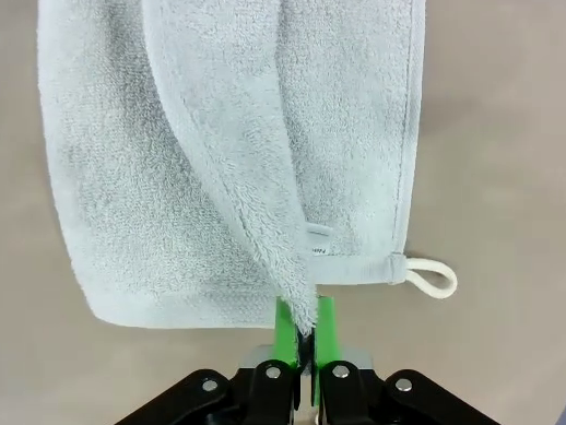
Can you tell how far point (503, 108) is from the camera? A rough figure will do. Spell it out.
Answer: Seven inches.
So how far is point (225, 224) from point (328, 22)? A rough figure will do. Spell it out.
Answer: Four inches.
How far is point (24, 353) to point (180, 317)? A rough figure will do. Spell it out.
Answer: Five inches.
In this image, is point (271, 95) over 10 inches away from the camera? True or false?
Answer: False.
what's the real distance point (271, 95) to point (503, 108)
A rough figure will do. Spell it out.
Answer: Five inches.
